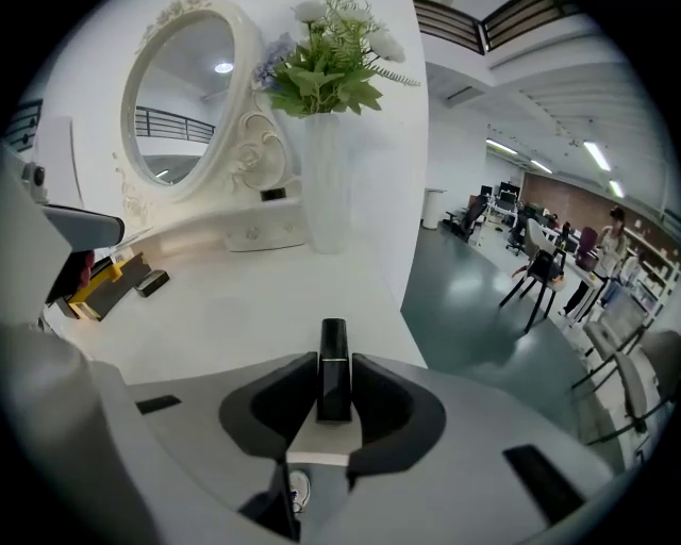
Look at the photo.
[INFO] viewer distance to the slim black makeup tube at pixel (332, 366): 4.0 inches
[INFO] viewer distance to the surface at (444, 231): 108.3 inches
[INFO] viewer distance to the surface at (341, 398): 3.6 inches
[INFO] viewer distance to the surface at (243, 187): 13.1 inches
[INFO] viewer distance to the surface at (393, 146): 12.8 inches
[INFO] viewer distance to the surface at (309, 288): 8.1 inches
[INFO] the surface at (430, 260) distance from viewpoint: 73.7 inches
